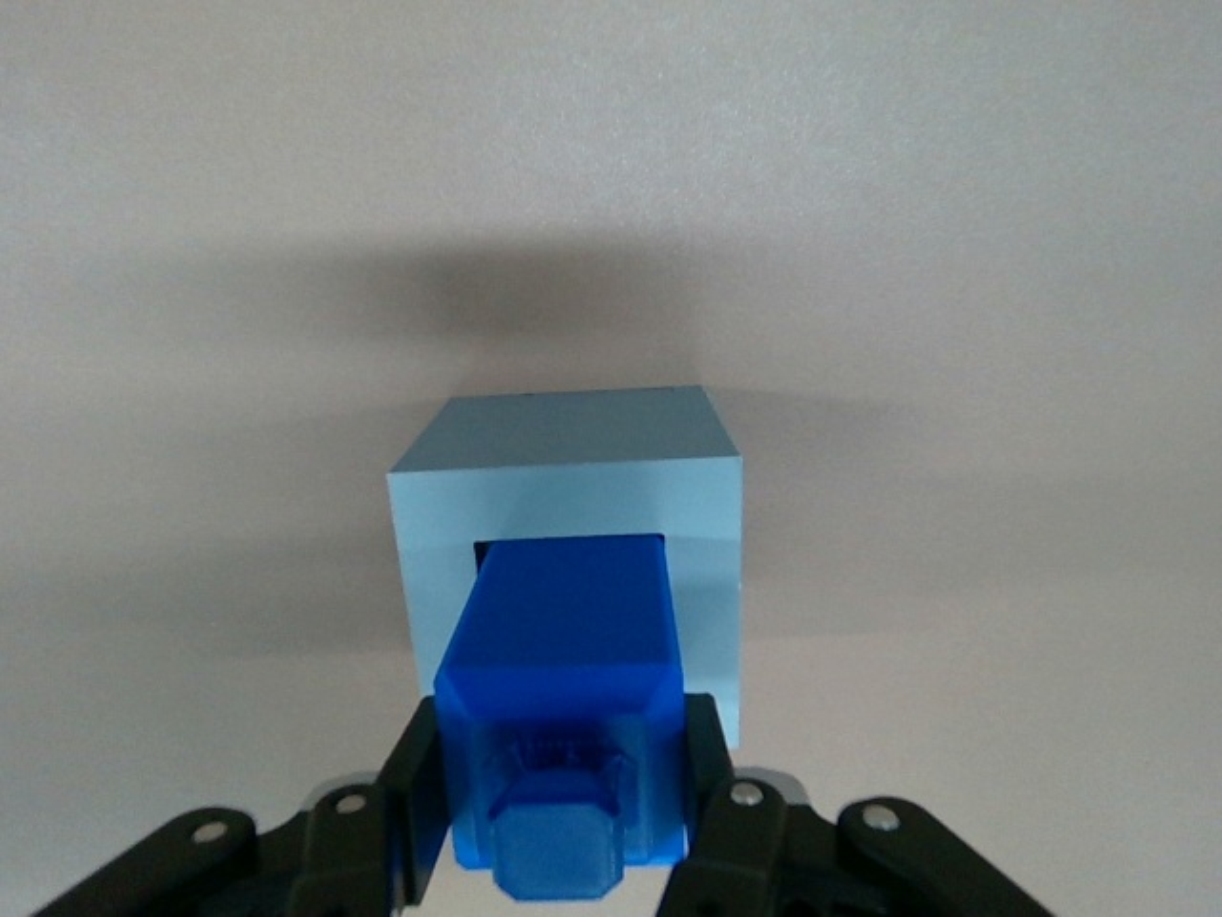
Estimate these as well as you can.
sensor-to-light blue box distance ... 18.4 cm
